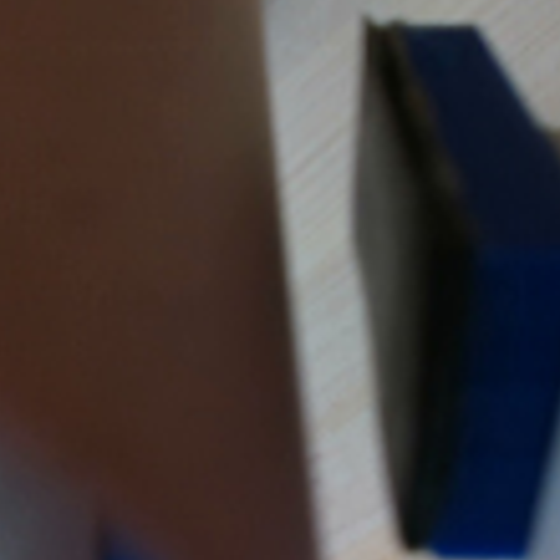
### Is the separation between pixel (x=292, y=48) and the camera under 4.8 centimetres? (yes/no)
No.

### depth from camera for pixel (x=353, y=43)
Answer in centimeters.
Measured from the camera, pixel (x=353, y=43) is 11.8 centimetres away.

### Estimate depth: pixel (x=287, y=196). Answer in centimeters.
In this image, the depth of pixel (x=287, y=196) is roughly 13.4 centimetres.

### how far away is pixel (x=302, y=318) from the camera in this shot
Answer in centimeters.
The distance between the lens and pixel (x=302, y=318) is 14.9 centimetres.

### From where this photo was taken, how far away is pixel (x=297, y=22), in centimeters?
From where the picture was taken, pixel (x=297, y=22) is about 11.6 centimetres away.

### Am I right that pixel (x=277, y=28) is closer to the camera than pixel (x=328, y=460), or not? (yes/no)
Yes.

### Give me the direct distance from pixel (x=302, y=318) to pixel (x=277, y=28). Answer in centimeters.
The segment joining pixel (x=302, y=318) and pixel (x=277, y=28) has a length of 5.3 centimetres.

